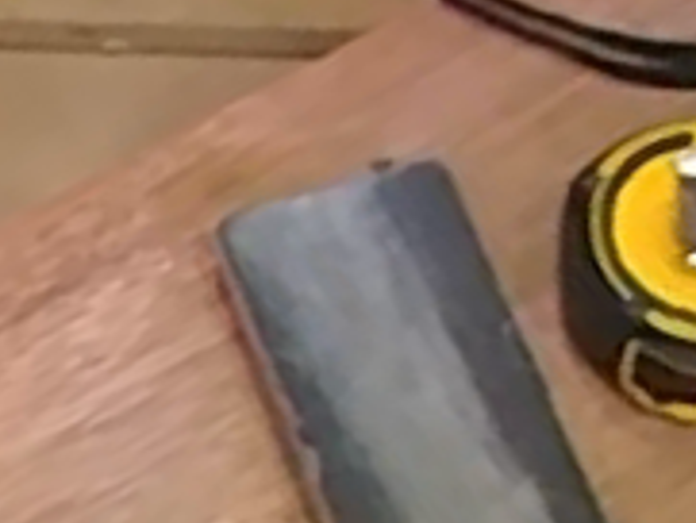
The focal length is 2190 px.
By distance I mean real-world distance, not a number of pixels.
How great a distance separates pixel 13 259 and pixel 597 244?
0.477ft

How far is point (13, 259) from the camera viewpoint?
1.800ft

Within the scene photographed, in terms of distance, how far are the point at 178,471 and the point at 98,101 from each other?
543mm

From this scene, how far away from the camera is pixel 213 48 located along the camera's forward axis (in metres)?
1.048

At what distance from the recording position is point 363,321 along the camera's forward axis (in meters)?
0.518

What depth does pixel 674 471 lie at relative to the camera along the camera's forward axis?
53.0 centimetres

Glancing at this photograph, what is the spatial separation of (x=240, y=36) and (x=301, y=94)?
47.1 centimetres

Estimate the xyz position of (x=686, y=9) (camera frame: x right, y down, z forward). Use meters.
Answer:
(0.093, -0.069, 0.610)

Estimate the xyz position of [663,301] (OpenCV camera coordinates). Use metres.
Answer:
(0.073, 0.009, 0.514)

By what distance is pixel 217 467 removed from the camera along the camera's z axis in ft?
1.698

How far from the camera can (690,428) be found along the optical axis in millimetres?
530

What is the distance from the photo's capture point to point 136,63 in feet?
3.425

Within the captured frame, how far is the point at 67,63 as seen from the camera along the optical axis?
1.047 meters

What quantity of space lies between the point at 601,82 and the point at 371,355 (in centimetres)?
11.9

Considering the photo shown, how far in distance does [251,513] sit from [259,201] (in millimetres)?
81

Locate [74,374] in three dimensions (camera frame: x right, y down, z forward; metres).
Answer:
(-0.067, 0.028, 0.533)

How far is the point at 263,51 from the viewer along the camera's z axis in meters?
1.045

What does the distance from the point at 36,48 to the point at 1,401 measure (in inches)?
21.53
